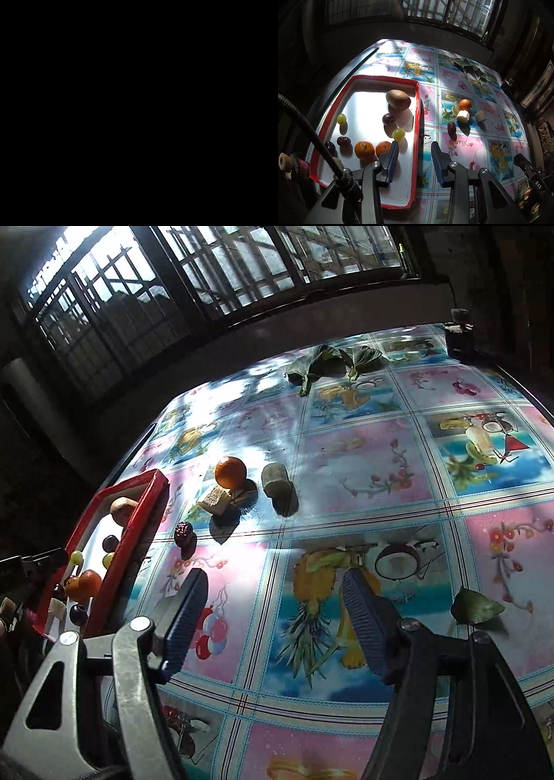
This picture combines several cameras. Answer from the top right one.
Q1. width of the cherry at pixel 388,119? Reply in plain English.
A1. I'd say 27 mm.

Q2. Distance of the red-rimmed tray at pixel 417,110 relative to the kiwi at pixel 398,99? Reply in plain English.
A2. Straight line: 48 mm.

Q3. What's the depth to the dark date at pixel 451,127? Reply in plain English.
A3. Maybe 231 mm.

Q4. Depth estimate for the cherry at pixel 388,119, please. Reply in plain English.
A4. About 211 mm.

